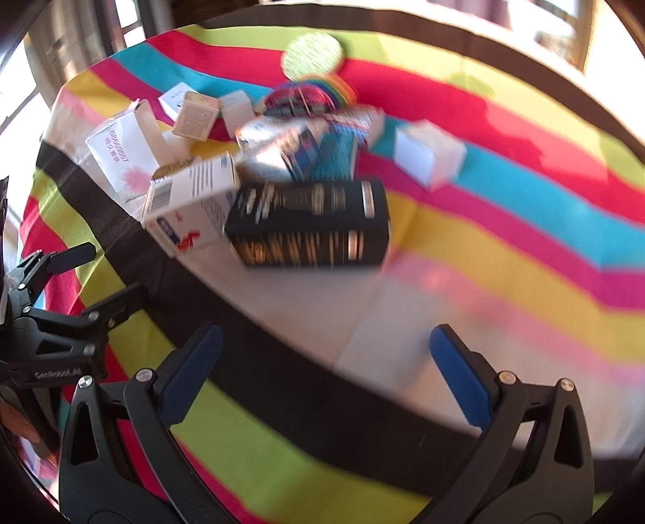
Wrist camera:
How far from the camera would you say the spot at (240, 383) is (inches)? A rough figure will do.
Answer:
I'd estimate 4 in.
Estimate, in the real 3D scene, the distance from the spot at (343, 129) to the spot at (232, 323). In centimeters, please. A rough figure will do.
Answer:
Close to 17 cm.
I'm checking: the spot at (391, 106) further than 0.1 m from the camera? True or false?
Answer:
true
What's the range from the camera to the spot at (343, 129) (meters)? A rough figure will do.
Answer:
The depth is 0.19 m.
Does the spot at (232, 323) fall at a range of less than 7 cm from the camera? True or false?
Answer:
false
